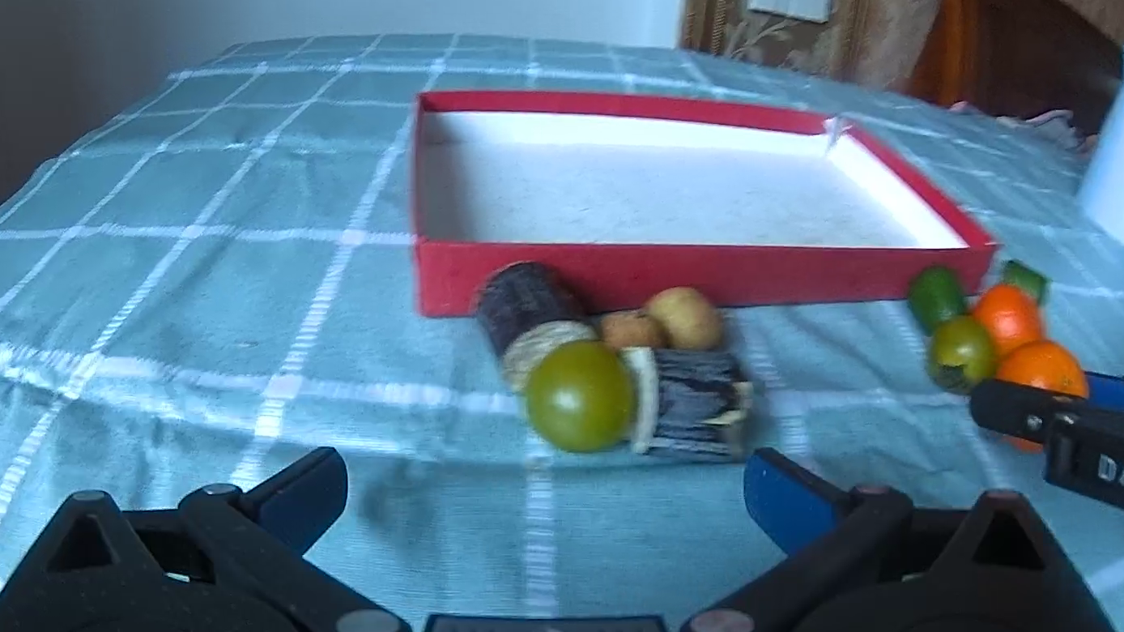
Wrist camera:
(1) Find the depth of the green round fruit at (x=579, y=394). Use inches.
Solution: Roughly 6.6 inches from the viewpoint.
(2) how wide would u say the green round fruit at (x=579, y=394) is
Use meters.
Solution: It's about 0.031 meters across.
